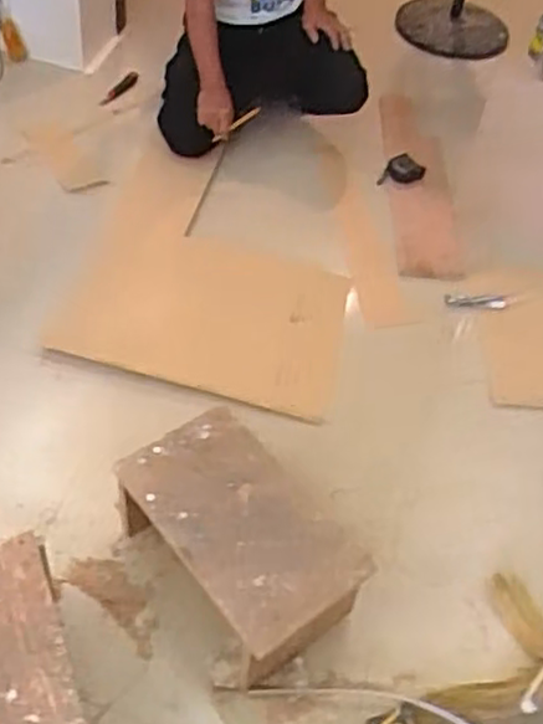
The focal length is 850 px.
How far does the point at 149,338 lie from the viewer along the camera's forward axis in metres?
1.803

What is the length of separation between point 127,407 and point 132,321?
0.738ft

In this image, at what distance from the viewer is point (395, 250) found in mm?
1964

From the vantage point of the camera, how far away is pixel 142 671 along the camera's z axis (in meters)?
1.374

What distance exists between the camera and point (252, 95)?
2.073 m

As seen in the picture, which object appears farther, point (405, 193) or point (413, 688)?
point (405, 193)

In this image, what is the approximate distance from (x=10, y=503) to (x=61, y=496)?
91mm

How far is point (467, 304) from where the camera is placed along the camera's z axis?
1.917 meters

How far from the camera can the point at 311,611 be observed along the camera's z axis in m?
1.269

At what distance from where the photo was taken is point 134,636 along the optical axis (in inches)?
55.22

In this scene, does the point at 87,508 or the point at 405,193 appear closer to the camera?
the point at 87,508

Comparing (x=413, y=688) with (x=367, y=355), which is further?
(x=367, y=355)

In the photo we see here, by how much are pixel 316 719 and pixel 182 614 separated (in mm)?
262

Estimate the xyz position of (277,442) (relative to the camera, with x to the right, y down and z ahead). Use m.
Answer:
(0.011, 0.151, 1.621)

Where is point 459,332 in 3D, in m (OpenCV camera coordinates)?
(0.412, -0.067, 1.878)

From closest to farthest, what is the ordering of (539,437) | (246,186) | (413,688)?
(413,688)
(539,437)
(246,186)

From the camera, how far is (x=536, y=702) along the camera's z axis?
1297 mm

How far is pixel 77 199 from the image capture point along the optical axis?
2.016m

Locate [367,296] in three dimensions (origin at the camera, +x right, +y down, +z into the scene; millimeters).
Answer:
(213, -148, 1894)

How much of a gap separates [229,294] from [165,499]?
0.596 meters

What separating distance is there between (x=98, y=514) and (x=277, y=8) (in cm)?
127.4

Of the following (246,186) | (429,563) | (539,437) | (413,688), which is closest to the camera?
(413,688)

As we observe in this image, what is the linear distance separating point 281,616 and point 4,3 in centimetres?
174.5
